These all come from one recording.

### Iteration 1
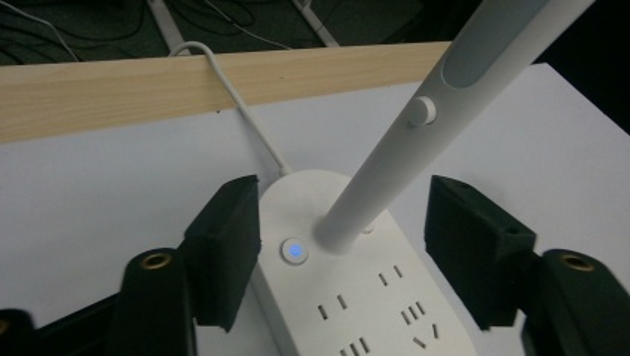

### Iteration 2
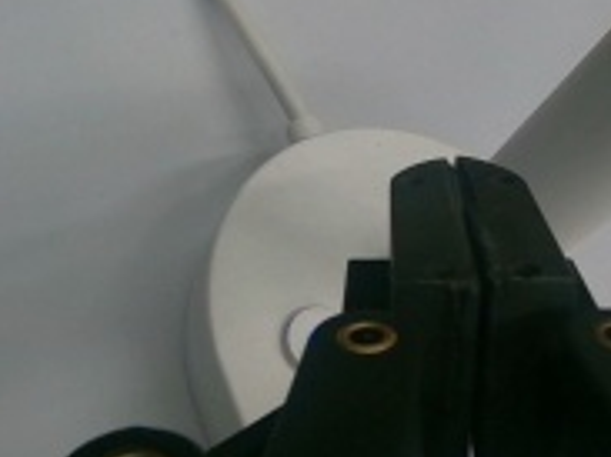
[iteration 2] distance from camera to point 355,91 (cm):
23.6
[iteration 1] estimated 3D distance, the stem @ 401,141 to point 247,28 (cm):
167.6
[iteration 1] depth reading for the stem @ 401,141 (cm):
12.0
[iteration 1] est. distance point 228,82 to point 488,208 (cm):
26.2
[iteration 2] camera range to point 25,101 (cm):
19.8
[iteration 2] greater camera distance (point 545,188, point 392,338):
point 545,188
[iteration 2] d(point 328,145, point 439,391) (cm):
11.3
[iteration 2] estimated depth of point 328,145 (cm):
18.4
